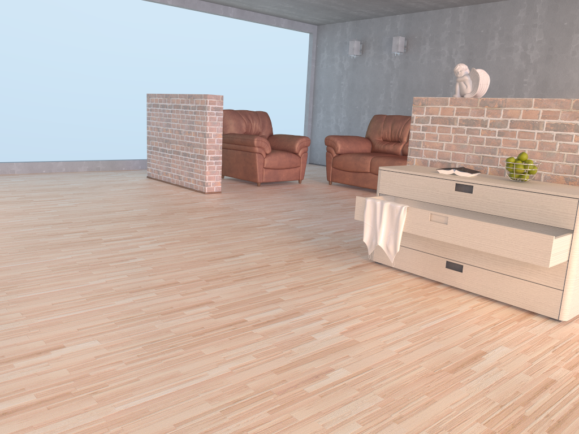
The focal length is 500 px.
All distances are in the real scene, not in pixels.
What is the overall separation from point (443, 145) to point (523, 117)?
0.52 metres

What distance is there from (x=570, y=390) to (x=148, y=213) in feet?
11.2

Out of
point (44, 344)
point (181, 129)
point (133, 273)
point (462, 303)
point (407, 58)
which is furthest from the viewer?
point (407, 58)

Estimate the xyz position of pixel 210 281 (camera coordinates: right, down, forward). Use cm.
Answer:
(-42, 35, 268)

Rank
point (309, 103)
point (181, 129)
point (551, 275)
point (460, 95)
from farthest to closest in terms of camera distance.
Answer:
1. point (309, 103)
2. point (181, 129)
3. point (460, 95)
4. point (551, 275)

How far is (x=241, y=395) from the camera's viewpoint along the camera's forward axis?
163 centimetres

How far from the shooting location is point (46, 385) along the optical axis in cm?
163

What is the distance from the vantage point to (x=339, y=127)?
8795 millimetres

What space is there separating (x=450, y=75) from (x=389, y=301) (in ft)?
18.0

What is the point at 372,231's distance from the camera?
2.87 meters

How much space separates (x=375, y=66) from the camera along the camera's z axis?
8.08 m

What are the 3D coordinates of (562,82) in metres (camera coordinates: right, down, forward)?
(3.28, -1.61, 6.02)

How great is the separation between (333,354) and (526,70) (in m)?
5.73

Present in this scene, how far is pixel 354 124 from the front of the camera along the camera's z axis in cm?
853

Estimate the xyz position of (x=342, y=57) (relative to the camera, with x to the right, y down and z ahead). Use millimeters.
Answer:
(906, -2737, 8591)

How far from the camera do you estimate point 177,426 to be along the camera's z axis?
1.45 m

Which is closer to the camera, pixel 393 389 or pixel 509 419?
pixel 509 419

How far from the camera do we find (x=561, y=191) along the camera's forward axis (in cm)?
236

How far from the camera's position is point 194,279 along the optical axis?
271cm

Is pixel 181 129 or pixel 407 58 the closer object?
pixel 181 129

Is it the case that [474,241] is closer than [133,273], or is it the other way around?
[474,241]

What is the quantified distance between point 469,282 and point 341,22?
690cm

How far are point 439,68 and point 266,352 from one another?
20.9ft
